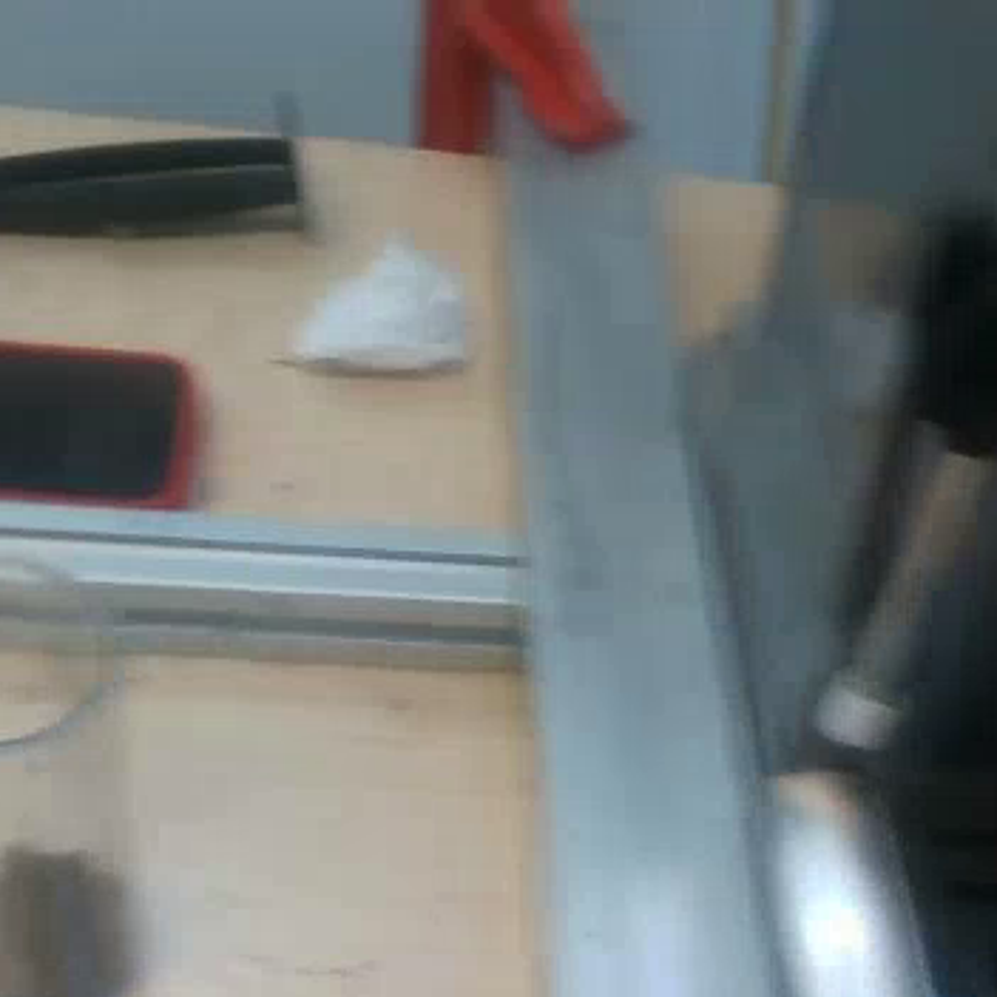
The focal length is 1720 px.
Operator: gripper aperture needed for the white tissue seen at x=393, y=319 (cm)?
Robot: To fit around the white tissue seen at x=393, y=319, the fingers should spread 4.9 centimeters.
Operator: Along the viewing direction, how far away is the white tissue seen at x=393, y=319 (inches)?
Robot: The depth of the white tissue seen at x=393, y=319 is 22.1 inches.
